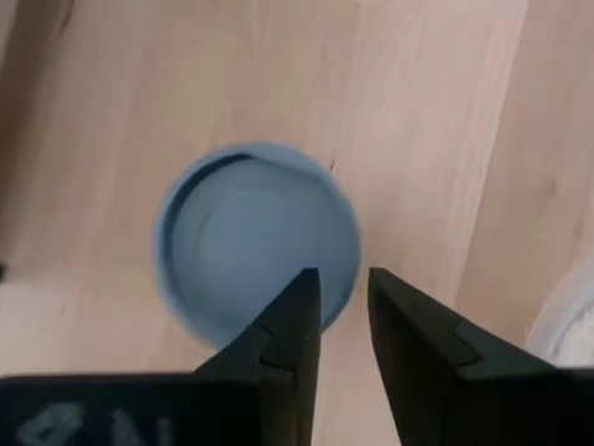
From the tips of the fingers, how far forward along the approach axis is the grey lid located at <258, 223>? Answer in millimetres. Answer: 20 millimetres
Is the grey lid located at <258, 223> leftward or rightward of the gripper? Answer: Left
